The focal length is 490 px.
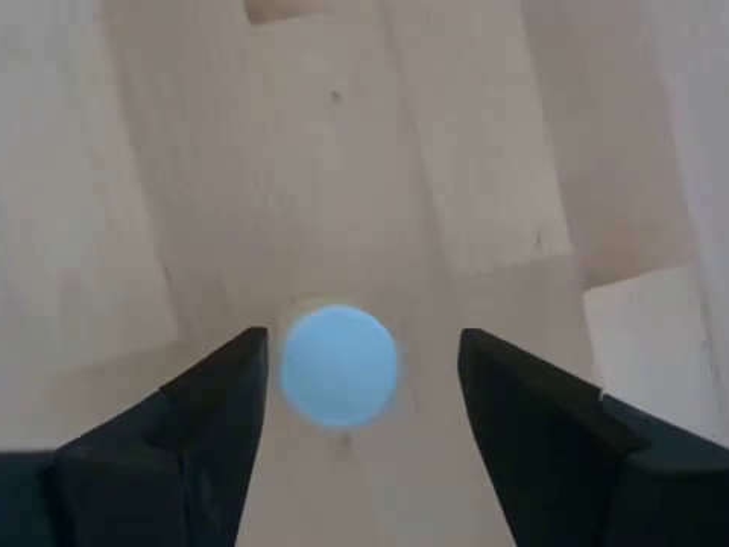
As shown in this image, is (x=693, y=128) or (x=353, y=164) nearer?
(x=353, y=164)

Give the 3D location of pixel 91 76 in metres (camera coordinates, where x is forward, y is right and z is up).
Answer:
(0.152, -0.089, 0.064)

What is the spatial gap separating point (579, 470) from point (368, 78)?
139mm

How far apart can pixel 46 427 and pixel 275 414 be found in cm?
7.5

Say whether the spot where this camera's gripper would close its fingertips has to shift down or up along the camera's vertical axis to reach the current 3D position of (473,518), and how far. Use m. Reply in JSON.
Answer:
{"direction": "down", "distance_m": 0.070}

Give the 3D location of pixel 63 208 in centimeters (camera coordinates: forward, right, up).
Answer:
(15.1, -9.8, 2.1)

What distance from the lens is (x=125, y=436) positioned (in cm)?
5.9

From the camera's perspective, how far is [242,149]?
162 millimetres

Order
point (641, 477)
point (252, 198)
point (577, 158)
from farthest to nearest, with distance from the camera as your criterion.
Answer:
point (577, 158), point (252, 198), point (641, 477)

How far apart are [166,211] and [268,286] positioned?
4.2cm

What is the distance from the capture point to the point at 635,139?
0.619 ft

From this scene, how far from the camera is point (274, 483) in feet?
0.545

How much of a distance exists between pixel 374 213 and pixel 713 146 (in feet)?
0.432

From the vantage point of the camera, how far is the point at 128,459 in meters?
0.054

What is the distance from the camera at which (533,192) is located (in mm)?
182

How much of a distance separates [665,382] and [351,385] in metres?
0.145

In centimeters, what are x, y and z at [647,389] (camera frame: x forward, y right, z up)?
(19.2, 10.5, -4.3)

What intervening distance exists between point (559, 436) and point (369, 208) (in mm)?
109

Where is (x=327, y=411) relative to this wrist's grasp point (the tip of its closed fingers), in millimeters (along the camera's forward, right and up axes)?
(-3, -9, -12)

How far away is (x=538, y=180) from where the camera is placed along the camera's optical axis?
182 millimetres

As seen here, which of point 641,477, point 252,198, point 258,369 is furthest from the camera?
point 252,198

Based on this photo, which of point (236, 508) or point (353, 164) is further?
point (353, 164)

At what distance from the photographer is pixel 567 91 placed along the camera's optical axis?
0.183 m

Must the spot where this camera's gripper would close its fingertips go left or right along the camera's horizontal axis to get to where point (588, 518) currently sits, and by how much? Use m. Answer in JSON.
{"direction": "right", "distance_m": 0.030}

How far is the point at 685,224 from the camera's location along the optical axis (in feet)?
0.634

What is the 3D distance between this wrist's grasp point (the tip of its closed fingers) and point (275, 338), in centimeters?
6.4

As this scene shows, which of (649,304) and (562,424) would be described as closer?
(562,424)
